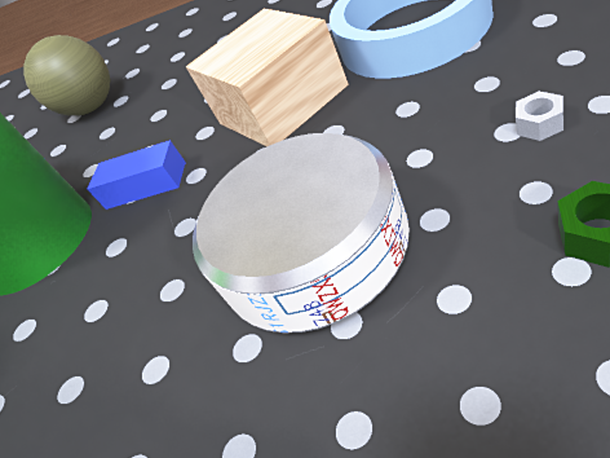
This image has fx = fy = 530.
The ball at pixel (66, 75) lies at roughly 15 in from the camera.
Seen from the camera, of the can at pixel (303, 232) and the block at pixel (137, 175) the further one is the block.
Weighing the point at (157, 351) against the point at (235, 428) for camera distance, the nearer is the point at (235, 428).
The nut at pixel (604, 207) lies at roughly 7 in from the camera.
